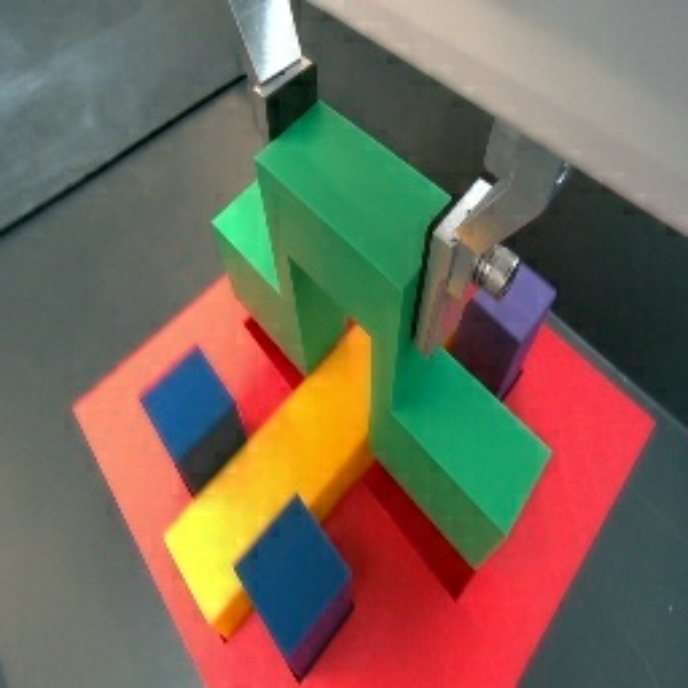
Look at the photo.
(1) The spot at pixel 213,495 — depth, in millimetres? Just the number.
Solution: 182
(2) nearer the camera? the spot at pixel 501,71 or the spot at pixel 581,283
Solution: spot at pixel 501,71
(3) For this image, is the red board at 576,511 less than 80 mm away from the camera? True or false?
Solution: false
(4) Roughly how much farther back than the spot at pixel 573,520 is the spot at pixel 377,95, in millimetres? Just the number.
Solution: 185
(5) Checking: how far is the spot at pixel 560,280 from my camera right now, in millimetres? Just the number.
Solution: 305
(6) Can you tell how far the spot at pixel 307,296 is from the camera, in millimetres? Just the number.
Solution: 185
